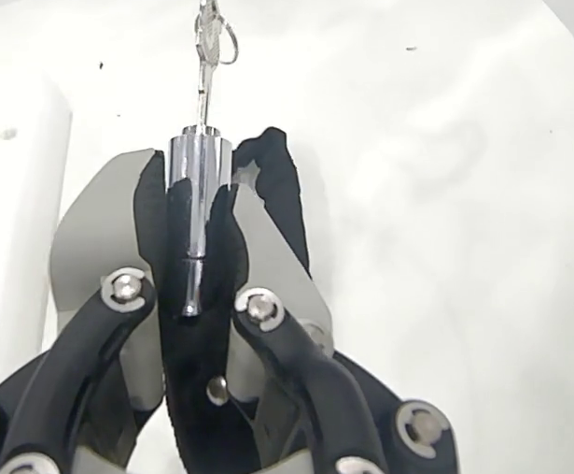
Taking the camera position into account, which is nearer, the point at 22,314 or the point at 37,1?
the point at 22,314

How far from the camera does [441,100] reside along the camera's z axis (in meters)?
0.322

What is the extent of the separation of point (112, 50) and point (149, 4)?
0.234ft

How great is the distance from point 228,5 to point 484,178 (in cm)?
27.4

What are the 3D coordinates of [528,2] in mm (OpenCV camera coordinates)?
(186, -180, 360)

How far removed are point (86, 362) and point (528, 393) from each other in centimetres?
22.0

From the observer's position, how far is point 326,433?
73mm

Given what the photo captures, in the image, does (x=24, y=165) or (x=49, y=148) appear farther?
(x=49, y=148)

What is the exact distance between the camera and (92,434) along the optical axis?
0.244 feet

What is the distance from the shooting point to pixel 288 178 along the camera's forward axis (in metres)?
0.284

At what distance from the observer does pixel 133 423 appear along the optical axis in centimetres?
9.2

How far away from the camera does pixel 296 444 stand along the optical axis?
0.080 metres

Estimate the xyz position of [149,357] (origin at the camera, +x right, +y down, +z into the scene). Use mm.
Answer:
(-28, 25, 92)

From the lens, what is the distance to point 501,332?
247 mm

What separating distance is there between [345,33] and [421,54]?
0.063 metres

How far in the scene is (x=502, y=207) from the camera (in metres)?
0.280

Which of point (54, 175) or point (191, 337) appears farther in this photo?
point (54, 175)

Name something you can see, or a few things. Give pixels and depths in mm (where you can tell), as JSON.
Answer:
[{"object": "chrome cylinder", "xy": [197, 168], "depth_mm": 122}, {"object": "key", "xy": [209, 38]}]
